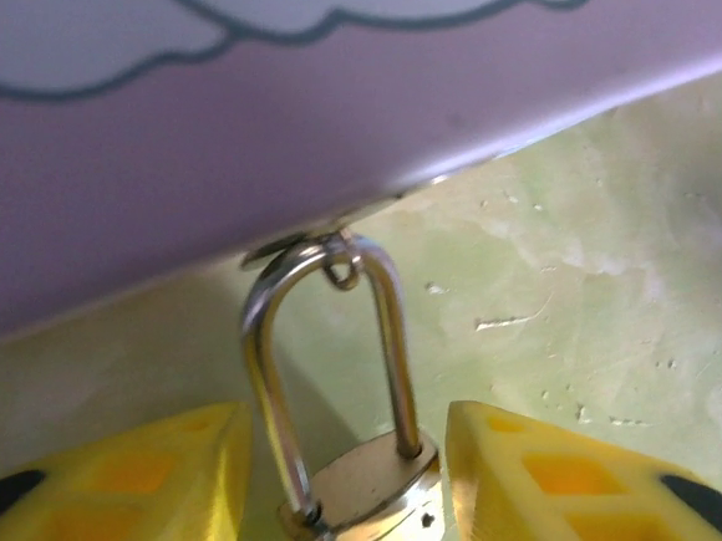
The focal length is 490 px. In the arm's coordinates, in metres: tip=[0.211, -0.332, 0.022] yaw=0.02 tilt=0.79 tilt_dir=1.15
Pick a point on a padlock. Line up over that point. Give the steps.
Padlock: pixel (374, 491)
Spot straight below the gripper: (347, 394)
Gap right in the picture ~ 0.000 m
Gap up in the picture ~ -0.015 m
Picture right, in the arm's axes = (cos(yaw), sin(yaw)) = (cos(0.02), sin(0.02)) = (1.000, 0.020)
Picture up, in the arm's axes = (-sin(yaw), cos(yaw)) = (-0.020, 1.000)
Move = gap right * picture right + gap up * picture up = 0.000 * (1.000, 0.020) + (-0.015) * (-0.020, 1.000) = (0.000, -0.015) m
Goal = tip + move = (0.211, -0.332) + (0.000, -0.015) = (0.211, -0.347) m
Length of the move = sqrt(0.000**2 + (-0.015)**2) = 0.015 m
Lined up to begin with (within 0.02 m)? 0.015 < 0.02, so yes
